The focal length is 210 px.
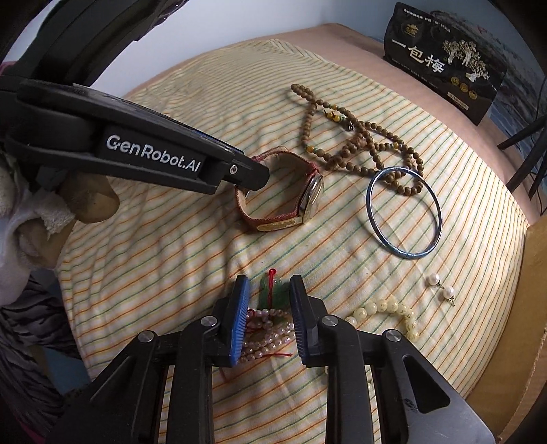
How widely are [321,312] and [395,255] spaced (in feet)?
0.243

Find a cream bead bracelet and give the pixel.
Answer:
(388,308)

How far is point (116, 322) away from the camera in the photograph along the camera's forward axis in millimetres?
114

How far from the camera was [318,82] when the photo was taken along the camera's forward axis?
0.209 meters

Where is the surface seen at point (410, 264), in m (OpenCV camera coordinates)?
(0.095, 0.025, 0.117)

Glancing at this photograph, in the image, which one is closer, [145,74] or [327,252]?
[327,252]

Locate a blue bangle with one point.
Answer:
(403, 212)

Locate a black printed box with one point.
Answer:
(441, 65)

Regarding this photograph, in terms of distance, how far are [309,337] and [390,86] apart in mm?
329

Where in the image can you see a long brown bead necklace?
(359, 136)

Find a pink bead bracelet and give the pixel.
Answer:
[269,336]

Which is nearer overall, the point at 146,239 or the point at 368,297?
the point at 368,297

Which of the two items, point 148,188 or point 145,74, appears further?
point 145,74

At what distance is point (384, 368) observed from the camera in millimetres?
52

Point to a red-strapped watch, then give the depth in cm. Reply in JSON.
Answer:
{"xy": [291, 194], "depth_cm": 14.5}

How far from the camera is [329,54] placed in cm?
26.0

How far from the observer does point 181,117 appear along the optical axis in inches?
7.69

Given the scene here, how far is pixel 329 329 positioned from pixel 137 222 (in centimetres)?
15.5

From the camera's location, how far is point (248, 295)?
0.367 feet

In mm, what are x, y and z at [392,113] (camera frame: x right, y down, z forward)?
(140, -130, 183)

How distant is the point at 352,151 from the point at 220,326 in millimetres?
158

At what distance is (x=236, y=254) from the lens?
0.131 meters

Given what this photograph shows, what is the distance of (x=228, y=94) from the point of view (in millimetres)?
206
